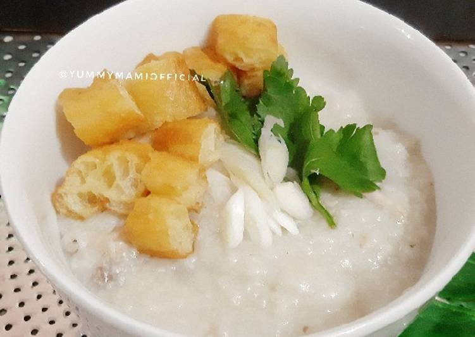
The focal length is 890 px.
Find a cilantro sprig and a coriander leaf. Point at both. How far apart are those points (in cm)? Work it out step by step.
Cilantro sprig: at (300, 133), depth ~ 25.6 cm
Coriander leaf: at (286, 102), depth ~ 25.8 cm
Difference across the image ~ 1.0 cm
Depth difference = 25.8 - 25.6 = 0.2 cm
Distance = sqrt(difference across the image**2 + depth difference**2) = sqrt(1.0**2 + 0.2**2) = 1.0 cm
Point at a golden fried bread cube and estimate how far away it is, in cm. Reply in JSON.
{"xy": [103, 180], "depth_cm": 24.3}
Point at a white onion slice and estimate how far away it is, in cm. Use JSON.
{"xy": [272, 152], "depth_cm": 25.2}
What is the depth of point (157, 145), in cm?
24.8
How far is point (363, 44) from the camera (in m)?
0.276
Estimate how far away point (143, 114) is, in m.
0.253
